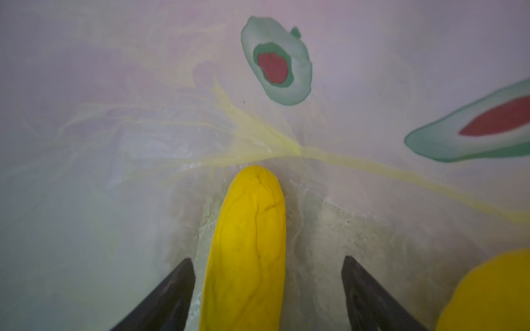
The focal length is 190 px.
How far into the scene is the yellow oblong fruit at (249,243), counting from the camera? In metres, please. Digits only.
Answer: 0.109
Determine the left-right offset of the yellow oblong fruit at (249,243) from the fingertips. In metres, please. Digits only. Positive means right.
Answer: -0.009
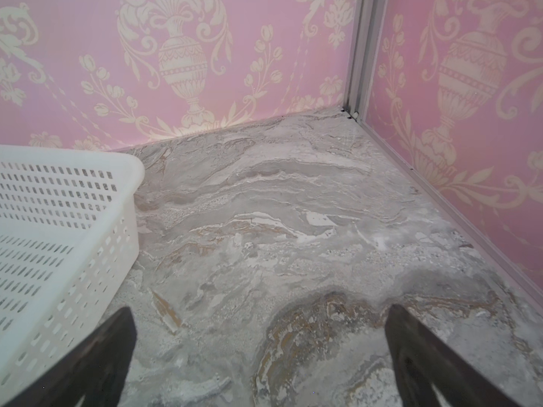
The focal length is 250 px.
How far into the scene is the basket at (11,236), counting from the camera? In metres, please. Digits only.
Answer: 0.330
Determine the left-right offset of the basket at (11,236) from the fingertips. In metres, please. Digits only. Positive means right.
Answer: -0.318
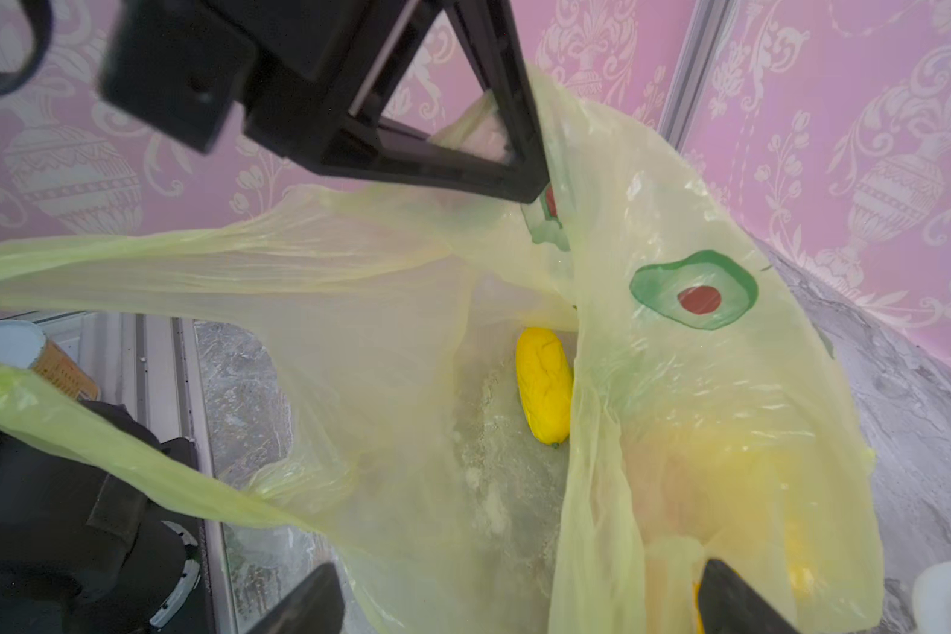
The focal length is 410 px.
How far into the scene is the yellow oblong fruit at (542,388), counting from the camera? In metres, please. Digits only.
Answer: 0.341
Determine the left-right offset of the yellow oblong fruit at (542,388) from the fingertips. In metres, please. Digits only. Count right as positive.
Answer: 0.025
